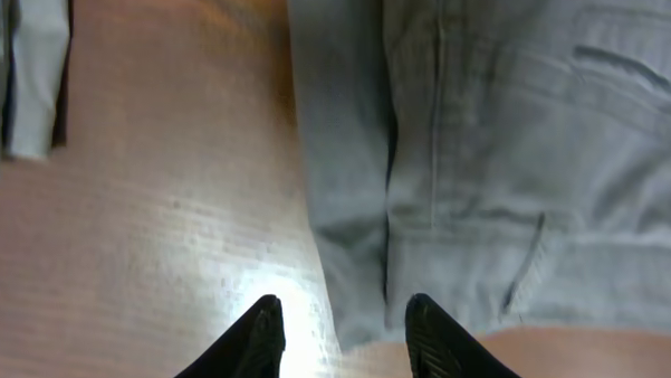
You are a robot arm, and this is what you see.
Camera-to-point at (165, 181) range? about 15.2 cm
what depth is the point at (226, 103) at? about 14.6 cm
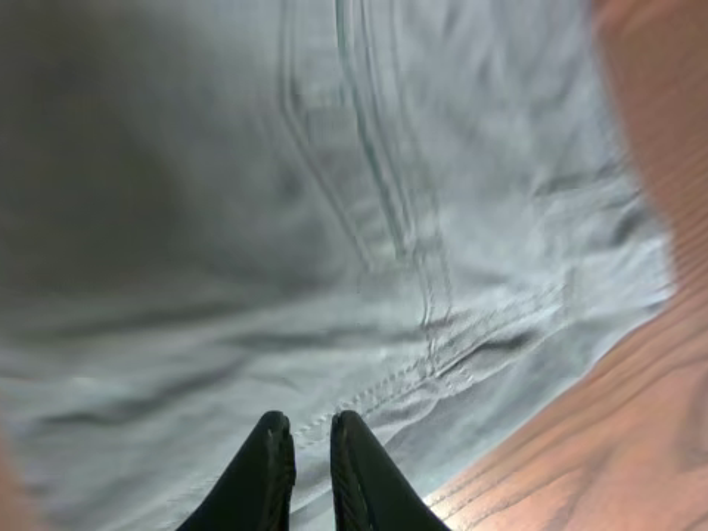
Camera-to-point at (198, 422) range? about 18.2 cm
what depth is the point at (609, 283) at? about 24.8 cm
